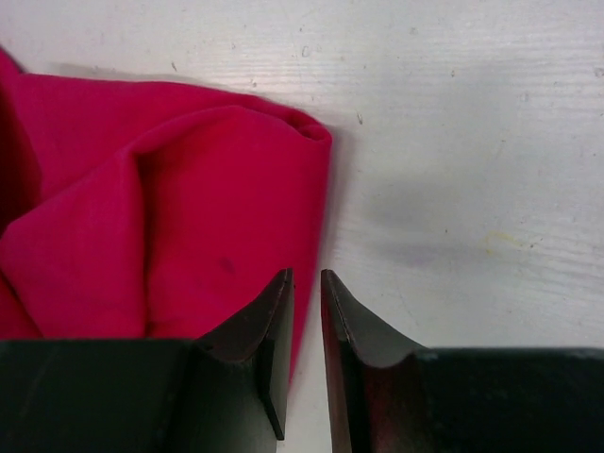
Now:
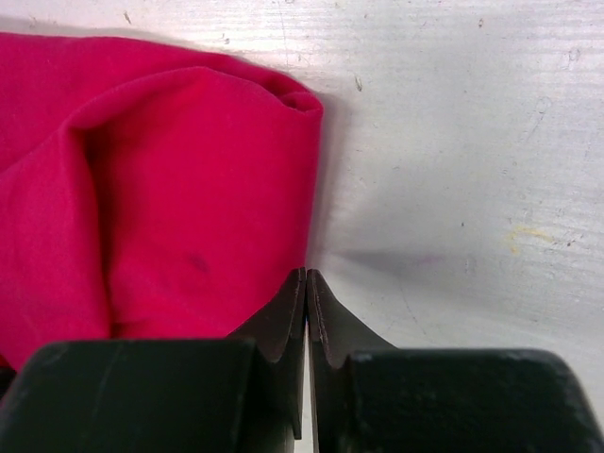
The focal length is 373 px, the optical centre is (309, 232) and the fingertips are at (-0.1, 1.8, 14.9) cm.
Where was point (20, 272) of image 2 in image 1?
[73, 274]
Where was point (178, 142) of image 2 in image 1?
[214, 164]
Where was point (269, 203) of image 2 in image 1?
[288, 213]
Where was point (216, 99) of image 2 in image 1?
[246, 130]
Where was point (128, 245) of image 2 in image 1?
[167, 252]
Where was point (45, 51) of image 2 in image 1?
[107, 93]
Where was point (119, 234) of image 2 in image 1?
[159, 242]
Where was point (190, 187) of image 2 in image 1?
[222, 200]
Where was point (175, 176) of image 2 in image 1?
[209, 192]
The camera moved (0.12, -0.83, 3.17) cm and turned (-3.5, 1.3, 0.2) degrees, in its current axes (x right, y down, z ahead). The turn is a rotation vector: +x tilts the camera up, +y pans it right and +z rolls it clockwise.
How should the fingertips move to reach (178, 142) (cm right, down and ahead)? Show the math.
In image 1: (214, 164)
Lens distortion: small
Without the rotation = (214, 164) rotated by (3.5, -1.3, -0.2) degrees = (203, 140)
Disparity in x = 203 - 178 = 25 px
Pixels from centre = 203 - 309 = -106 px
Depth = (focal length * move right - pixels from centre * move ahead) / disparity = (373 * 0.12 - (-106) * 3.17) / 25 = (44.76 - (-336.02)) / 25 = 380.78 / 25 = 15.2 cm
Right of the camera = (x - centre x) * depth / focal length = (178 - 309) * 15.2 / 373 = -5.3 cm
Down from the camera = (y - centre y) * depth / focal length = (142 - 232) * 15.2 / 373 = -3.7 cm
From the fingertips = (right, down, depth) - fingertips = (-5.3, -3.7, 15.2) - (-0.1, 1.8, 14.9) = (-5.2, -5.5, 0.3) cm
Between the fingers? no
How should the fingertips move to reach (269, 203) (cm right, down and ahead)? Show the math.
In image 1: (288, 213)
Lens distortion: small
Without the rotation = (288, 213) rotated by (3.5, -1.3, -0.2) degrees = (279, 190)
Disparity in y = 190 - 203 = -13 px
Pixels from centre = 190 - 232 = -42 px
Depth = (focal length * move down - pixels from centre * move ahead) / disparity = (373 * (-0.83) - (-42) * 3.17) / (-13) = (-309.59 - (-133.14)) / (-13) = -176.45 / (-13) = 13.6 cm
Right of the camera = (x - centre x) * depth / focal length = (269 - 309) * 13.6 / 373 = -1.5 cm
Down from the camera = (y - centre y) * depth / focal length = (203 - 232) * 13.6 / 373 = -1.1 cm
From the fingertips = (right, down, depth) - fingertips = (-1.5, -1.1, 13.6) - (-0.1, 1.8, 14.9) = (-1.4, -2.9, -1.3) cm
Between the fingers? no
